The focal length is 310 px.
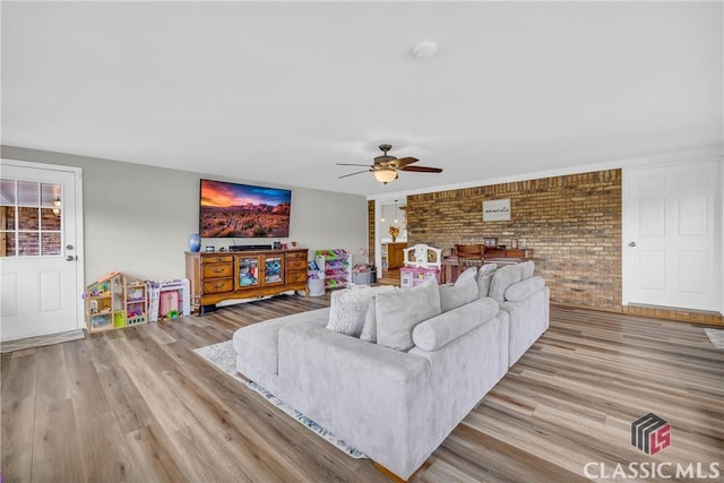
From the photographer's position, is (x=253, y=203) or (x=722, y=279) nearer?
(x=722, y=279)

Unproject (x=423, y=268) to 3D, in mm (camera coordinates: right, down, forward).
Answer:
(1145, 504, 5797)

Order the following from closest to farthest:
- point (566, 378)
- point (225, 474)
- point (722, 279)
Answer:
1. point (225, 474)
2. point (566, 378)
3. point (722, 279)

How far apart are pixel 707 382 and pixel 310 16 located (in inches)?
155

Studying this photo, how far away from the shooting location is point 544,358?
3061 millimetres

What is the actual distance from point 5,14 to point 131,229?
3528 millimetres

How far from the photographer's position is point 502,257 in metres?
5.29

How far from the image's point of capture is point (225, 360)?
119 inches

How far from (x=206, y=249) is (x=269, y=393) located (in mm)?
3594

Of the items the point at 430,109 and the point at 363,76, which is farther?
the point at 430,109

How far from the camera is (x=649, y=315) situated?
4.55 metres

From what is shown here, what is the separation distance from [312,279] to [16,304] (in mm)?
4041

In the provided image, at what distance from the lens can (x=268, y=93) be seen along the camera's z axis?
2.42 metres

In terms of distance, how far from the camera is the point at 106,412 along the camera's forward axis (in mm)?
2176

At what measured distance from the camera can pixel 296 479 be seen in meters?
1.58

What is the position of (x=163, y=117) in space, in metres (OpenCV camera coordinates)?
(-1.81, -1.14, 2.85)

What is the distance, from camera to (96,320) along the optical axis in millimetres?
4113

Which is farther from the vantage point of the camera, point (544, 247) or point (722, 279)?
point (544, 247)

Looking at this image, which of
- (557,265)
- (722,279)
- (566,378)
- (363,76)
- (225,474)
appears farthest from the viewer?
(557,265)

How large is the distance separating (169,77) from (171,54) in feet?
1.04

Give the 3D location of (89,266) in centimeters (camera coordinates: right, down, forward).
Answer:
(-365, 33, 419)

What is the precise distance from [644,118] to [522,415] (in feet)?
9.72

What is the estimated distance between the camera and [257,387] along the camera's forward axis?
2512 mm
